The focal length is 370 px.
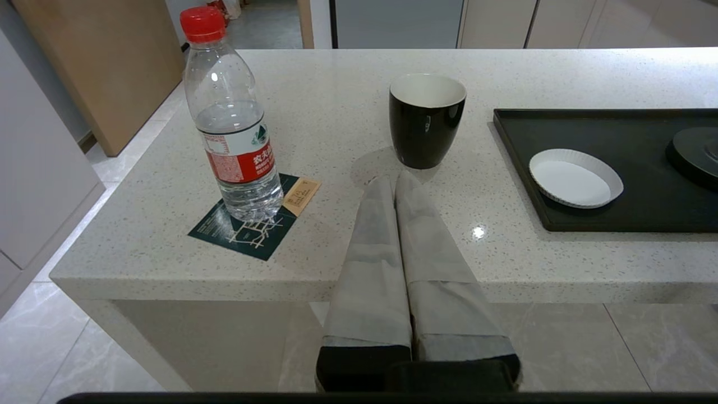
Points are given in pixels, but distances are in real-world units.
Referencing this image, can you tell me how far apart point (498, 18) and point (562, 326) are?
55.63 inches

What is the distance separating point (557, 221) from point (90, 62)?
1918 millimetres

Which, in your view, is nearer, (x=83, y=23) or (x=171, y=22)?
(x=83, y=23)

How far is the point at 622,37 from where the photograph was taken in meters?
1.597

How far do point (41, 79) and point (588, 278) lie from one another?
1899 mm

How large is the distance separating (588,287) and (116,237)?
0.481 m

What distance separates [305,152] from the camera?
0.498m

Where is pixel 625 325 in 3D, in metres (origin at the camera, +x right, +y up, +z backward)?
(0.870, -0.385, -1.181)

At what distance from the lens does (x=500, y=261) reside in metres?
0.363

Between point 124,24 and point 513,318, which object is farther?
point 124,24

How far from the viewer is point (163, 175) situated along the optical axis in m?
0.455

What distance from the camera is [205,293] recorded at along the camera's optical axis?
14.14 inches

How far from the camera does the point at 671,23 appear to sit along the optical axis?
1.357 metres

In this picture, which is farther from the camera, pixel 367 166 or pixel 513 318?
pixel 513 318

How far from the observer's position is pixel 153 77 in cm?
209.4

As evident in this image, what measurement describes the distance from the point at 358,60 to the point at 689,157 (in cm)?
55.1

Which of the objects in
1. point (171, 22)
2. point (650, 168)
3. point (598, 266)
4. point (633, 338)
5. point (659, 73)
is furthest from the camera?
point (171, 22)

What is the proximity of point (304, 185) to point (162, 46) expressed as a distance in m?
2.316

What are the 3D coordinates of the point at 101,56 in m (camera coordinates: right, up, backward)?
(-1.160, 0.680, -1.639)

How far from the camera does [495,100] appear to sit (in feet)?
1.996

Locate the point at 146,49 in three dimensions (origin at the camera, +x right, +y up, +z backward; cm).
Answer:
(-118.6, 88.1, -202.7)

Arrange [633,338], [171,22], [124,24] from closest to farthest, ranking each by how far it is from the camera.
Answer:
[633,338] < [124,24] < [171,22]

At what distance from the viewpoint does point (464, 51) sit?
76.1 centimetres
